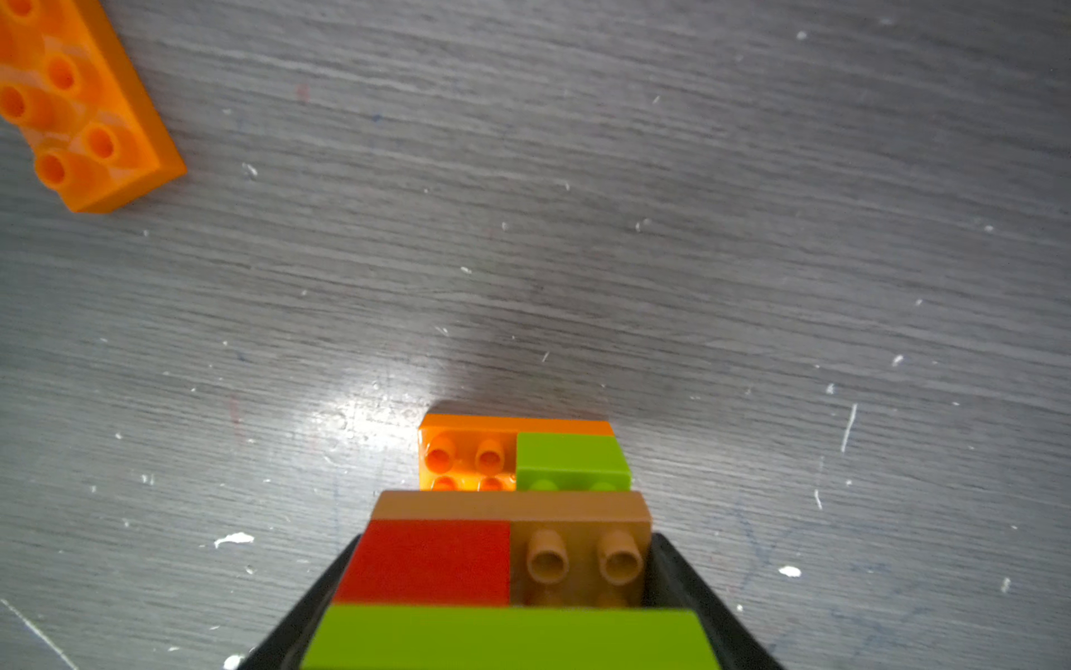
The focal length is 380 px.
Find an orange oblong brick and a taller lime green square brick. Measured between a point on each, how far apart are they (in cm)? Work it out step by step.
Orange oblong brick: pixel (76, 101), depth: about 9.6 cm
Taller lime green square brick: pixel (563, 462), depth: about 9.8 cm
Gap across the image: about 15.2 cm
Depth gap = 9.8 - 9.6 = 0.2 cm
Total distance = sqrt(gap across the image^2 + depth gap^2) = sqrt(15.2^2 + 0.2^2) = 15.2 cm
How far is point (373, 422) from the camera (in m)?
0.130
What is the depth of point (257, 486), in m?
0.138
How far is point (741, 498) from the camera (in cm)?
13.2
